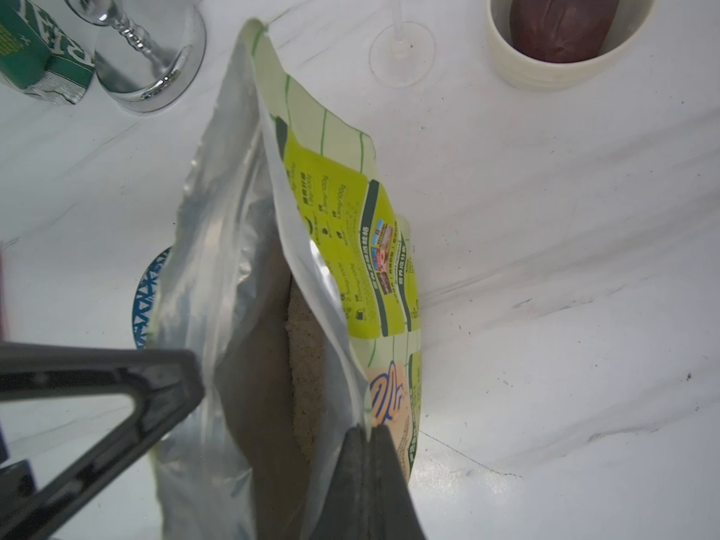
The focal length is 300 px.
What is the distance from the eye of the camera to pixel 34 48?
359 mm

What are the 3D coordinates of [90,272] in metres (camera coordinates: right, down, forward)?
(-0.318, 0.002, 0.368)

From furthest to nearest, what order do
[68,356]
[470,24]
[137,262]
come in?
[137,262]
[470,24]
[68,356]

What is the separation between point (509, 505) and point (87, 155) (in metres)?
0.583

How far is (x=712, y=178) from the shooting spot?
233 mm

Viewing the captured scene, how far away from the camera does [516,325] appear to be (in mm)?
253

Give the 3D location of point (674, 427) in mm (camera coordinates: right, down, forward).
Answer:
(236, 110, 219)

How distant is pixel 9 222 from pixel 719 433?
0.770 m

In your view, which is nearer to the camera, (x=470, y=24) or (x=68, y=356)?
(x=68, y=356)

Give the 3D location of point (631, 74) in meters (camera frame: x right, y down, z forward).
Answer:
(0.238, -0.159, 0.257)

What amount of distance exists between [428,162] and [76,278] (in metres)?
0.426

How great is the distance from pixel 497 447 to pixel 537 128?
261 millimetres

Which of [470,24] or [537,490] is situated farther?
[470,24]

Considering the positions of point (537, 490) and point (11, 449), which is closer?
point (537, 490)

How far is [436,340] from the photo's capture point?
0.875 feet

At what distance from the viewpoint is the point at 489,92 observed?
284mm

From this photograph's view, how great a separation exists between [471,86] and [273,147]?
28.3 centimetres

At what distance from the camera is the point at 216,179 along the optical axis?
8.3 cm

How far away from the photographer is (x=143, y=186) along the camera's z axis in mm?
368

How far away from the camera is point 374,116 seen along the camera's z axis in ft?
1.016

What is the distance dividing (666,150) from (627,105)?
4.8cm

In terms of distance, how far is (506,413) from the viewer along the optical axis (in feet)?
0.808

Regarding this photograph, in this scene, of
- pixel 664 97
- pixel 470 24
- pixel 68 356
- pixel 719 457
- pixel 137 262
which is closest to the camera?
pixel 68 356
